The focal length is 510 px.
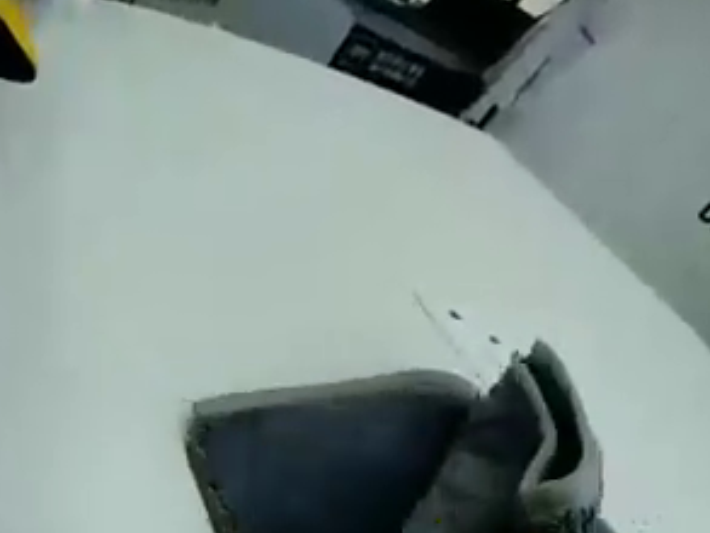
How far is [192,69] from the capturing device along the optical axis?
18.03 inches

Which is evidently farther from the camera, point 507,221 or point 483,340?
point 507,221

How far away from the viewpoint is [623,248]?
227.8cm

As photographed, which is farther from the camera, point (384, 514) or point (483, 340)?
point (483, 340)

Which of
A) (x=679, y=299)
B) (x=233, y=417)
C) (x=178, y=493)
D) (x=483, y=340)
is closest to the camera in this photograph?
(x=178, y=493)

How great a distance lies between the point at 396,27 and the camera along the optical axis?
2084 millimetres

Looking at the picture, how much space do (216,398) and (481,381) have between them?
6.79 inches

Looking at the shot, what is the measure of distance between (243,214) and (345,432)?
0.164 meters

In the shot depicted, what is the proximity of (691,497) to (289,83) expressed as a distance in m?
0.583

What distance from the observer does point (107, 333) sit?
19.9 centimetres

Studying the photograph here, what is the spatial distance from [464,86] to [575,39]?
612 mm

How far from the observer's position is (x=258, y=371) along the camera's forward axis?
0.742 ft

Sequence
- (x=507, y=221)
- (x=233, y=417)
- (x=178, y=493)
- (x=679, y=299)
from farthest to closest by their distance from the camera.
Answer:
(x=679, y=299), (x=507, y=221), (x=233, y=417), (x=178, y=493)

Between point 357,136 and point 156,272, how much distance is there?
351 mm

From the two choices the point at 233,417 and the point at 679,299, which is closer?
the point at 233,417

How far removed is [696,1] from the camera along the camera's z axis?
191.9 centimetres

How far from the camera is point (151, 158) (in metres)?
0.312

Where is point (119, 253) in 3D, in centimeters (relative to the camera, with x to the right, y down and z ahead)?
(-11.9, -0.9, 23.6)

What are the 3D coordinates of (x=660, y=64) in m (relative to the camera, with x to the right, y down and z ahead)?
(1.418, -1.060, 2.077)

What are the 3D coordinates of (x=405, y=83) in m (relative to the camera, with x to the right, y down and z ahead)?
(0.194, -0.858, 2.320)

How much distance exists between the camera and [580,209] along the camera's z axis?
240.1 centimetres

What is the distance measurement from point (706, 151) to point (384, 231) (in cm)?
231.4

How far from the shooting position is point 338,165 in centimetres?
46.2
